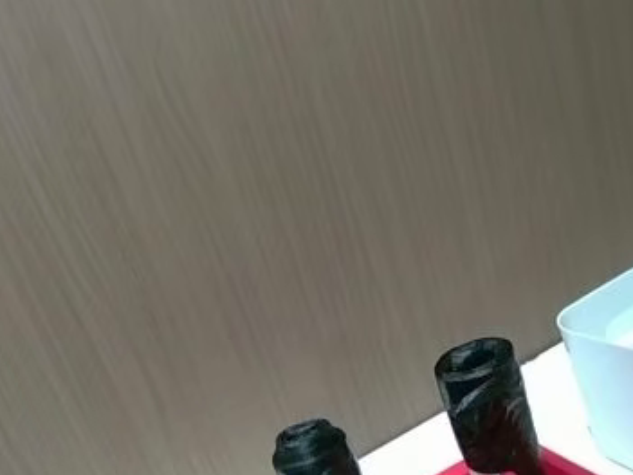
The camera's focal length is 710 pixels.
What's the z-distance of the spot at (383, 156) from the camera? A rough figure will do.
about 0.60 m

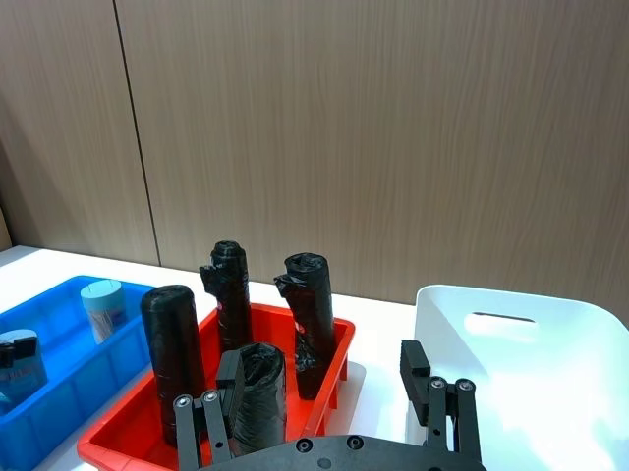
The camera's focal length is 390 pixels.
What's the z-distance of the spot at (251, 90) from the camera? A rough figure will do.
about 0.58 m

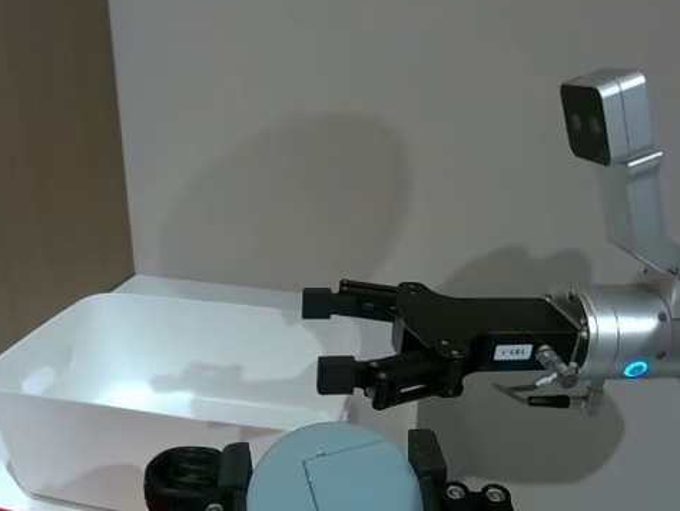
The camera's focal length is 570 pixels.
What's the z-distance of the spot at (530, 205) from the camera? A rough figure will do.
about 0.78 m

